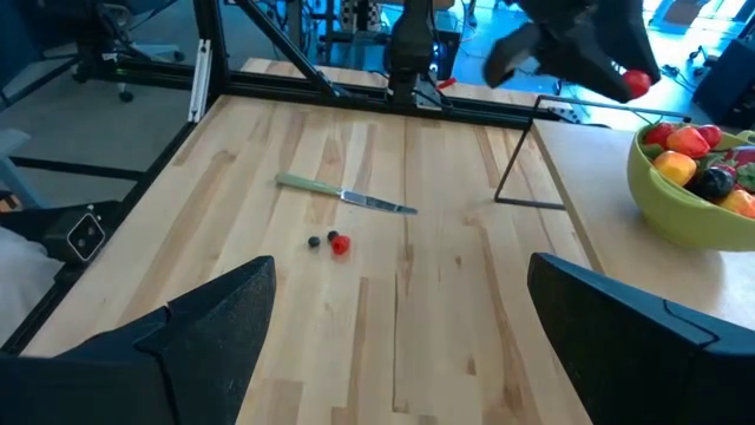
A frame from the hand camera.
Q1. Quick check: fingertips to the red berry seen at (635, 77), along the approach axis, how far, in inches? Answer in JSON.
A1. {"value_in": 9.1}

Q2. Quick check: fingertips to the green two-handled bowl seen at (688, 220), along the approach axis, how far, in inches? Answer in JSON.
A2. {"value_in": 7.3}

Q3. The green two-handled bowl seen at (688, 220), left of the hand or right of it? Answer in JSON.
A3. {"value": "right"}

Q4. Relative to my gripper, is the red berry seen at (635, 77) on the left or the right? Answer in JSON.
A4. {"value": "right"}

